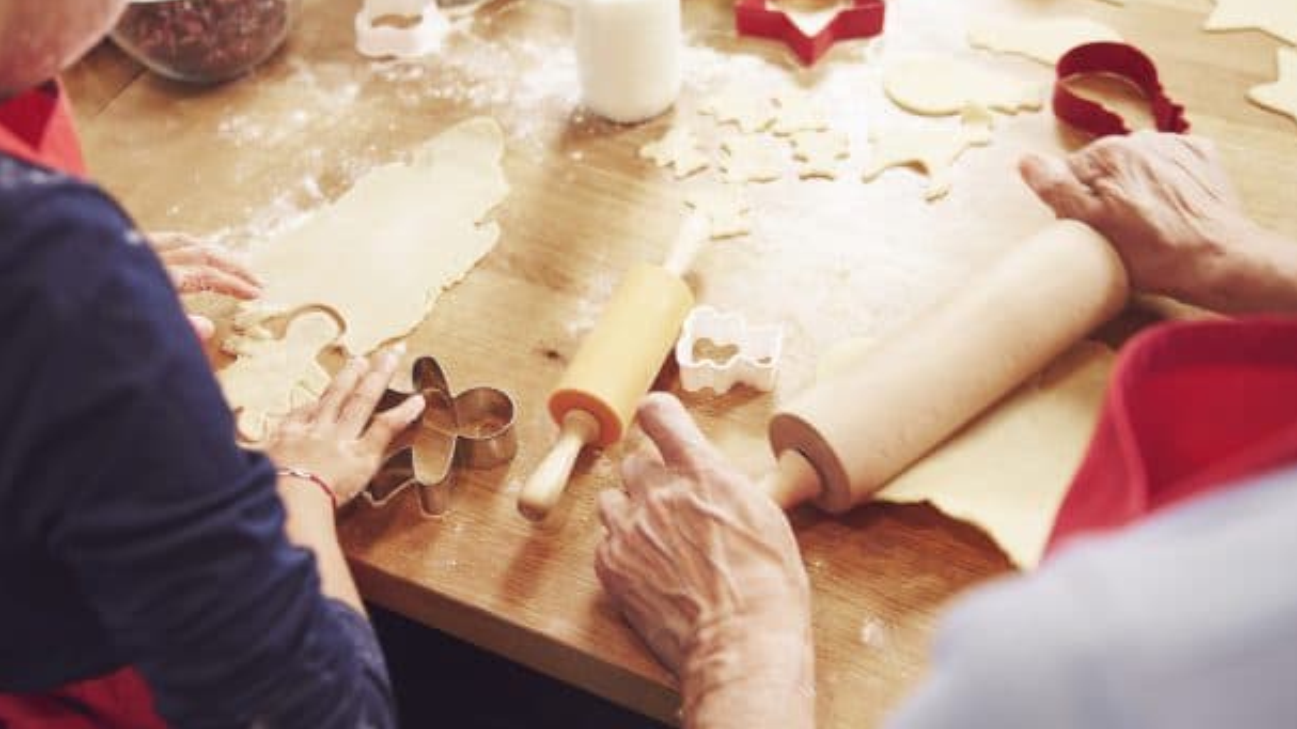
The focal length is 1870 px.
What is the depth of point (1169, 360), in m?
0.79
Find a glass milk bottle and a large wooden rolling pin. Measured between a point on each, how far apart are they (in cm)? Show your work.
Glass milk bottle: at (624, 1), depth ≈ 120.4 cm
Large wooden rolling pin: at (945, 368), depth ≈ 103.9 cm
Difference across the image ≈ 29.0 cm
Depth difference = 120.4 − 103.9 = 16.5 cm
Straight-line distance = √(difference across the image² + depth difference²) = √(29.0² + 16.5²) = 33.4 cm
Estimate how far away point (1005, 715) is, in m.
0.66
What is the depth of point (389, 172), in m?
1.25
